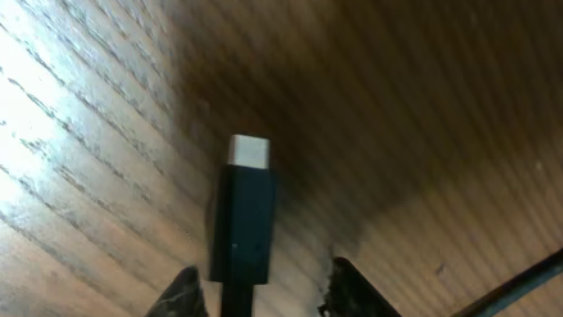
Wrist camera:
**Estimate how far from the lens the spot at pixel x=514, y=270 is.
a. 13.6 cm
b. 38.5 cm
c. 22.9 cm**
a

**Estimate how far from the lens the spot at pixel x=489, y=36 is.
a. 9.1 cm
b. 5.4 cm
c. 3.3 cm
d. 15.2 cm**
a

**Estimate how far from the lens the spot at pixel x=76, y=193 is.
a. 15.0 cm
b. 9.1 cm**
b

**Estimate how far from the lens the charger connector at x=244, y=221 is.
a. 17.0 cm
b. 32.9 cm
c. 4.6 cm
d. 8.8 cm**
d

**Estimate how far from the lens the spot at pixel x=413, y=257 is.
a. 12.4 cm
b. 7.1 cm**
a

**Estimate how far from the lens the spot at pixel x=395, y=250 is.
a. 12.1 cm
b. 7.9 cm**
a

